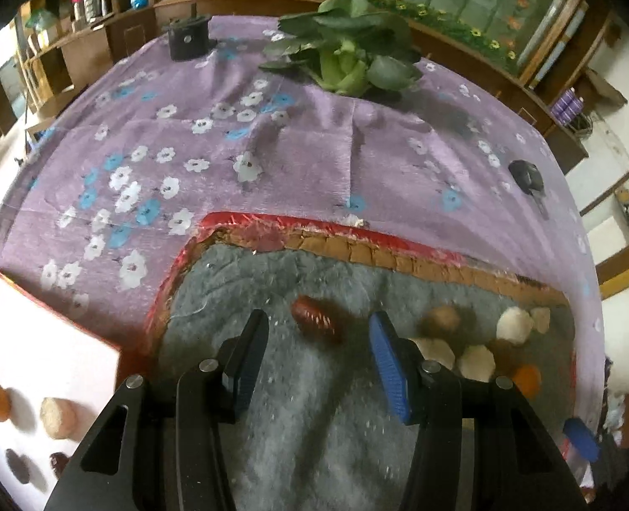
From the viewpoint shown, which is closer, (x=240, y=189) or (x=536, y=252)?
(x=240, y=189)

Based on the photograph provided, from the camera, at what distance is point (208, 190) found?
16.9 centimetres

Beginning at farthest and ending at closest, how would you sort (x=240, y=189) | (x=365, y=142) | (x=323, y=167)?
1. (x=365, y=142)
2. (x=323, y=167)
3. (x=240, y=189)

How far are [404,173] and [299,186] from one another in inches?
3.70

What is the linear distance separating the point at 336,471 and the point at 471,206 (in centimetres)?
23.4

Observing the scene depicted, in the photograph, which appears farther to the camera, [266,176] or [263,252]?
[266,176]

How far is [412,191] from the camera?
19.9cm

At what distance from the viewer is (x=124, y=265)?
0.139 m

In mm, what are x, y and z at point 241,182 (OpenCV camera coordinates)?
(-52, -52, 176)

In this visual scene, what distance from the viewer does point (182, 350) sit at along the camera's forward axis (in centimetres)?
12.1

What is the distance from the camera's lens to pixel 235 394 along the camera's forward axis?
68 millimetres

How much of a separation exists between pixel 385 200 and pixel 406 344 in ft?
0.420

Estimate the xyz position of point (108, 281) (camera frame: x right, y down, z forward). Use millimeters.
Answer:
(-138, 17, 132)

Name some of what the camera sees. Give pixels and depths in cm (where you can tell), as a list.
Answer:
- red date (315,320): 13.1 cm
- leafy green vegetable (351,62): 20.5 cm
- purple flowered cloth (237,150): 18.6 cm
- white tray (48,351)
- grey mat (321,422): 11.9 cm

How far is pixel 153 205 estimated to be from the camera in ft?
0.521

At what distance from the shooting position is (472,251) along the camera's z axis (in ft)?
0.606

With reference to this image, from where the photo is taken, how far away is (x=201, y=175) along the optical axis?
0.174 m

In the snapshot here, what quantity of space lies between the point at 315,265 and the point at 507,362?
152mm
